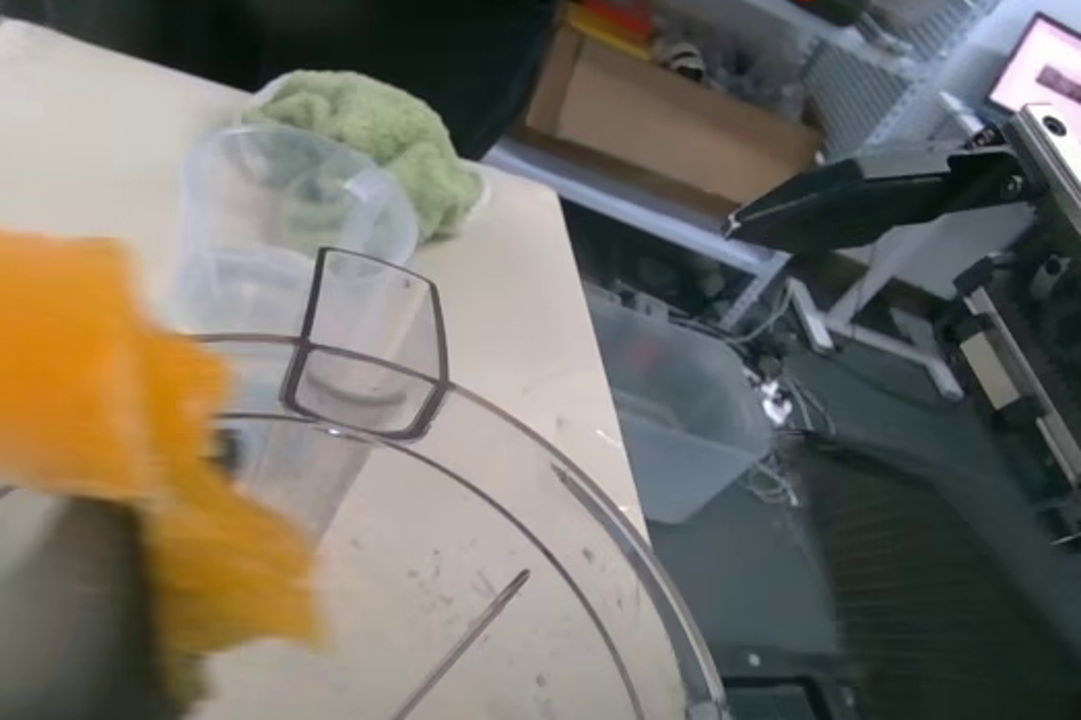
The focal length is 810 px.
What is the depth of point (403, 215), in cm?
45.7
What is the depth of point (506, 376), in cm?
45.8
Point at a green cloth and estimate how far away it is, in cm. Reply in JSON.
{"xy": [353, 110], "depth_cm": 47.6}
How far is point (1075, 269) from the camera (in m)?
0.170
